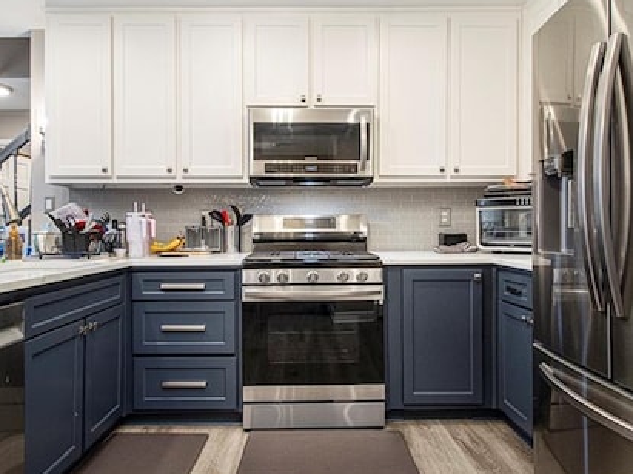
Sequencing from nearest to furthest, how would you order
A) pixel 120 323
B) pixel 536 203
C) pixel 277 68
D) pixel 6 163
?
pixel 536 203 → pixel 120 323 → pixel 277 68 → pixel 6 163

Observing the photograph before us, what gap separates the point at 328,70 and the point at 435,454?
86.8 inches

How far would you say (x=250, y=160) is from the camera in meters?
2.87

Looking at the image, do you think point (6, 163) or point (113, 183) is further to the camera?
point (6, 163)

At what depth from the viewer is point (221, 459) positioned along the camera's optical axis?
2.17m

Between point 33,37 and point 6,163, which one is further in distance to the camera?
point 6,163

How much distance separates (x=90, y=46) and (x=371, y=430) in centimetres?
277

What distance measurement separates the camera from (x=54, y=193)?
10.6ft

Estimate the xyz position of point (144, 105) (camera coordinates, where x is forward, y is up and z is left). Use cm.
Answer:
(293, 80, 105)

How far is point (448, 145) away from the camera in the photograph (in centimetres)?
301

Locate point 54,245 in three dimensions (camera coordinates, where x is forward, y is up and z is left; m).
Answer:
(2.84, -0.05, 1.57)

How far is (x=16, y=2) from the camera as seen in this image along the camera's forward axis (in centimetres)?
285

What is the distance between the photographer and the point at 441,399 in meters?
2.58

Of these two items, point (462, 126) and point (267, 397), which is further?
point (462, 126)

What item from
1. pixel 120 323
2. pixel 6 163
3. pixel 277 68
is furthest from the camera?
pixel 6 163

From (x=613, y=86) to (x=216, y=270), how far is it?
1953 mm

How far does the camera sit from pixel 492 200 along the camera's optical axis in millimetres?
2833

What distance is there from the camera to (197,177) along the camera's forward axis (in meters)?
2.95

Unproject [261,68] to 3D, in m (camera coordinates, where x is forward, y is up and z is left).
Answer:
(2.93, 1.01, 0.34)

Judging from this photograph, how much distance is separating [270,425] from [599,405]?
5.58 feet

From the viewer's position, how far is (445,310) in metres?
2.58

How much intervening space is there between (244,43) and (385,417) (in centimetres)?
232

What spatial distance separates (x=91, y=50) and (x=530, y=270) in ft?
9.03
